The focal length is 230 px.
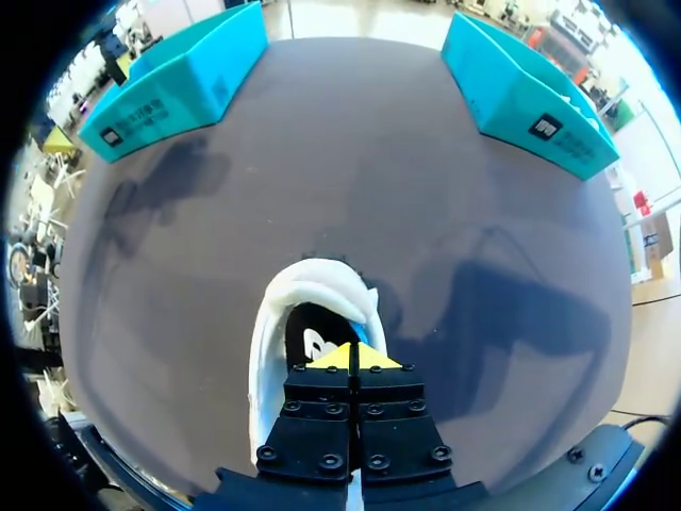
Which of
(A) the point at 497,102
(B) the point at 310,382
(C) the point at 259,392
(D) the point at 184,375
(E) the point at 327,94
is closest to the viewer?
(B) the point at 310,382

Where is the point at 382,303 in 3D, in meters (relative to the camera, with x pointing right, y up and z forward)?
(0.026, -0.040, 0.212)

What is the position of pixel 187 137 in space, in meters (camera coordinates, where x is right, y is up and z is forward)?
(-0.267, 0.198, 0.241)

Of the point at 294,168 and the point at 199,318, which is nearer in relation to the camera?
the point at 199,318

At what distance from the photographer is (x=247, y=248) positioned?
215 millimetres

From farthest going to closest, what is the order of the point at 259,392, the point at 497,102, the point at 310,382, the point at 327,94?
1. the point at 327,94
2. the point at 497,102
3. the point at 259,392
4. the point at 310,382

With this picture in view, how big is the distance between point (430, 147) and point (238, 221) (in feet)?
0.827

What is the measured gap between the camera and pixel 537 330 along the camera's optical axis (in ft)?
0.713

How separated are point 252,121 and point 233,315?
0.852 feet

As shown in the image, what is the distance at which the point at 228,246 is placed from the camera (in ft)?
0.701

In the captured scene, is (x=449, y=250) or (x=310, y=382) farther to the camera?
(x=449, y=250)

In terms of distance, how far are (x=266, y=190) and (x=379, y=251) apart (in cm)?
14.2

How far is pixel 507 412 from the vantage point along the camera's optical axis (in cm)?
19.3

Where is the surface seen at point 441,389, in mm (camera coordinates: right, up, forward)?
(91, -135, 198)

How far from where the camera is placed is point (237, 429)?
0.567 ft

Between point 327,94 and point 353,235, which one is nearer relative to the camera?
point 353,235

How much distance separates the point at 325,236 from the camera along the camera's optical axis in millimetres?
222

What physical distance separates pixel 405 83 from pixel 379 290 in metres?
0.343

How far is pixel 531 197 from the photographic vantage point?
0.842 ft

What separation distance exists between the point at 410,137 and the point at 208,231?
0.275 m

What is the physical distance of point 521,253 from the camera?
23.6 centimetres

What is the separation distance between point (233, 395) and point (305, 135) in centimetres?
31.6

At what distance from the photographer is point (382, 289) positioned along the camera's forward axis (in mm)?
215
